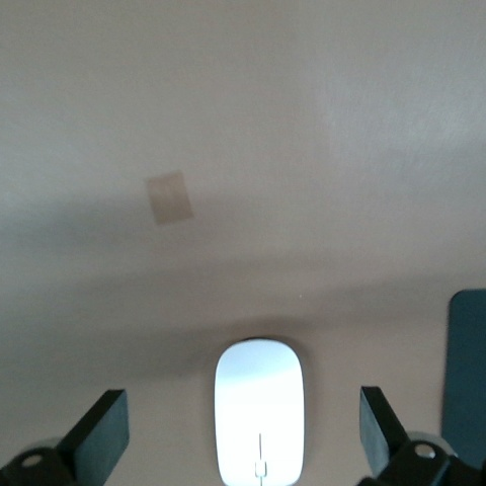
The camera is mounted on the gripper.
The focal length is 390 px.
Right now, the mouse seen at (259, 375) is 3.8 inches from the gripper tips.
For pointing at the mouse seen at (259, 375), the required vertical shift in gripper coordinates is down.
